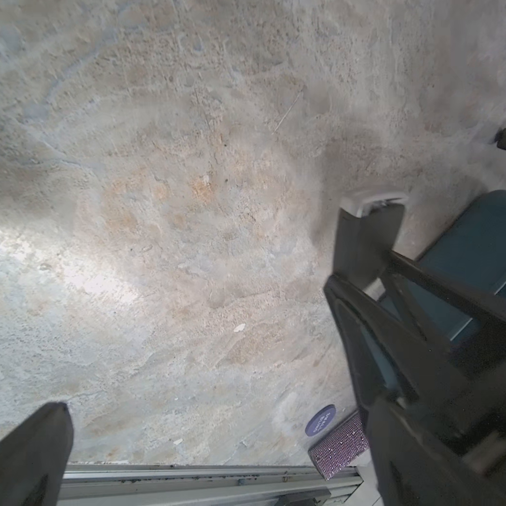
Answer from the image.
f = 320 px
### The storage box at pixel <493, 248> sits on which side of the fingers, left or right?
right

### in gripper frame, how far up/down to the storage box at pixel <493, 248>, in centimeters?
5.1 down

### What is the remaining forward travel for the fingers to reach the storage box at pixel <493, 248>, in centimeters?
18.0

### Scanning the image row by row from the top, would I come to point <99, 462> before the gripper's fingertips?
no

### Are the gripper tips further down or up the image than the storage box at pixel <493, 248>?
down

